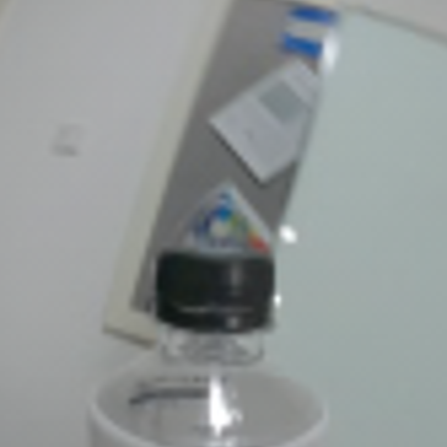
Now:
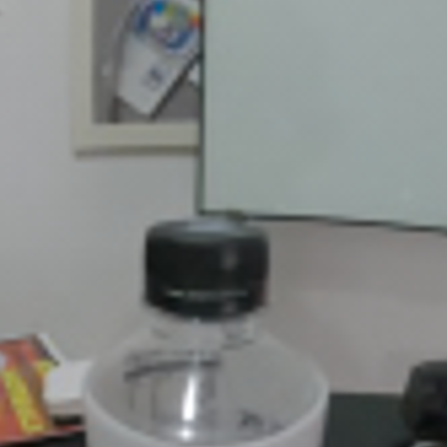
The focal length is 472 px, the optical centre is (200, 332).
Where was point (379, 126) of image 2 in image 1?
[382, 433]
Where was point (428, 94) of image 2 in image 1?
[436, 410]
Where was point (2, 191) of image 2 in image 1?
[27, 331]
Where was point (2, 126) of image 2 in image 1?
[46, 271]
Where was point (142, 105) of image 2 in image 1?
hidden
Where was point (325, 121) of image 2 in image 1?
[337, 419]
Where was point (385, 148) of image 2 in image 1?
out of view
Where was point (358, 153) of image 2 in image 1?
out of view
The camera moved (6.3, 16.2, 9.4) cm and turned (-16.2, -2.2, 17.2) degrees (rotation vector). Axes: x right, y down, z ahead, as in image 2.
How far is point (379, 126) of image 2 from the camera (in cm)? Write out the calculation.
Match in image 1: (382, 433)
Lens distortion: too large to triangulate
Depth by eye ≈ 58.7 cm
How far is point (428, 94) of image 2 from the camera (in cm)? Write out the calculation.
Match in image 1: (436, 410)
Lens distortion: too large to triangulate
Depth by eye ≈ 56.1 cm
